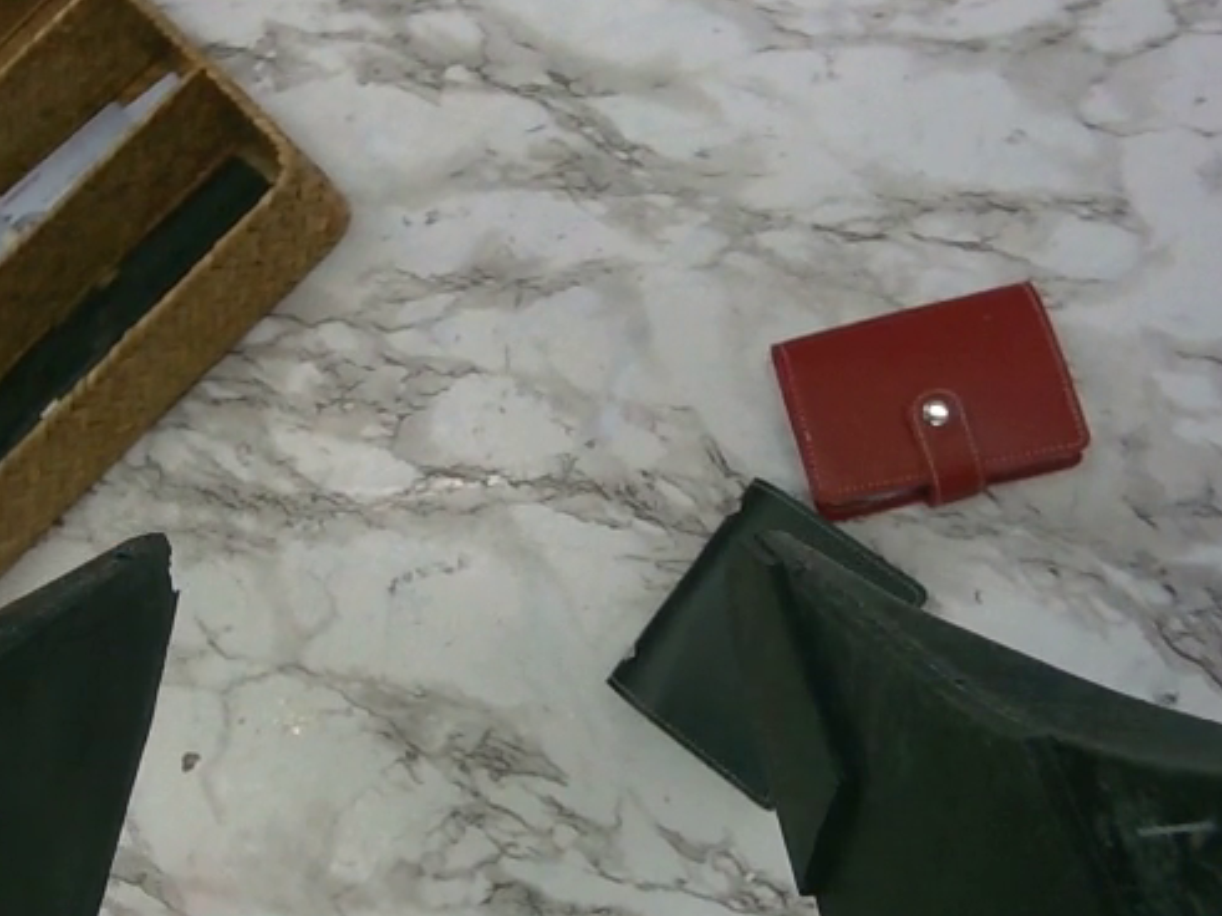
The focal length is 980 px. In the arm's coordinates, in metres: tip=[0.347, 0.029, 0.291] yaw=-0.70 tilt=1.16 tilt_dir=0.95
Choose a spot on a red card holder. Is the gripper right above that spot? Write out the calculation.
Red card holder: at (937, 401)
Where the gripper would land: (619, 650)
Offset right in the picture ≈ 0.131 m
Offset up in the picture ≈ 0.088 m
Picture right, in the arm's axes = (cos(yaw), sin(yaw)) = (cos(-0.70), sin(-0.70)) = (0.765, -0.644)
Picture up, in the arm's axes = (-sin(yaw), cos(yaw)) = (0.644, 0.765)
Move = offset right × picture right + offset up × picture up = 0.131 × (0.765, -0.644) + 0.088 × (0.644, 0.765) = (0.157, -0.017) m
Target = tip + move = (0.347, 0.029) + (0.157, -0.017) = (0.504, 0.012) m
Length of the move = √(0.157² + (-0.017)²) = 0.158 m
Lined up (within 0.02 m)? 0.158 ≥ 0.02, so no
